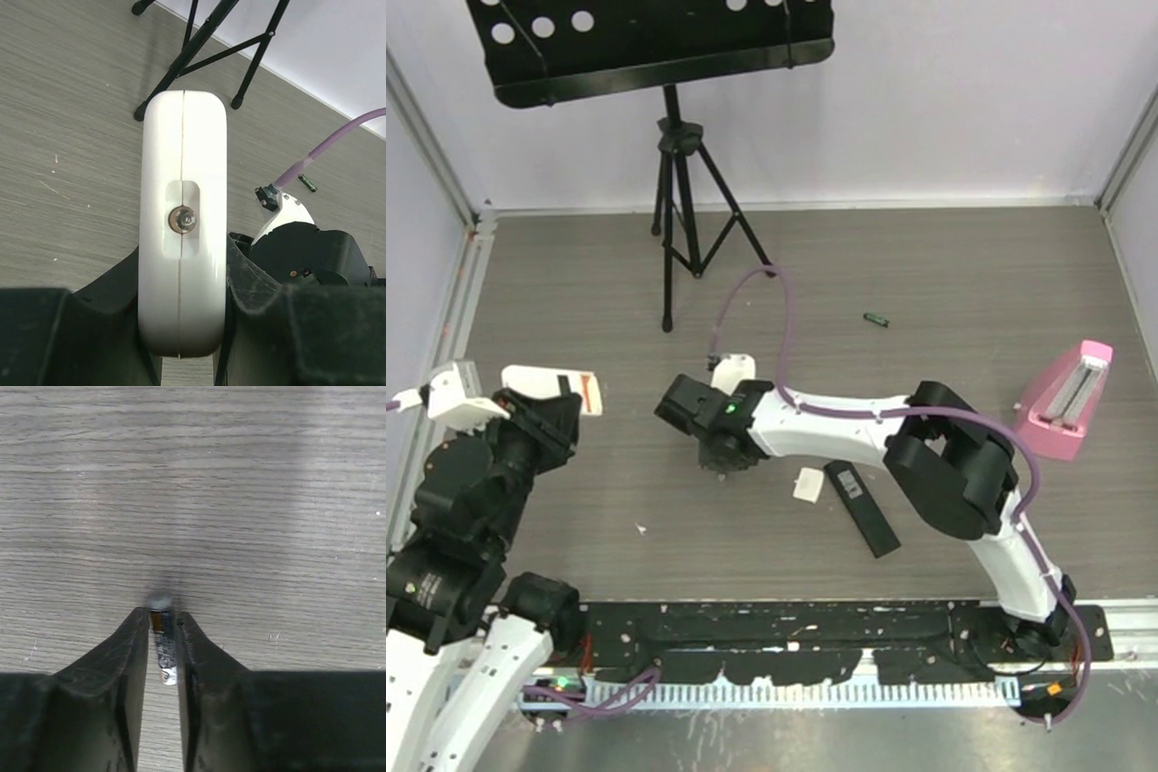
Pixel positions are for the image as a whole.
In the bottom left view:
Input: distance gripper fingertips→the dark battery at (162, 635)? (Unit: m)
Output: It measures 0.008m.
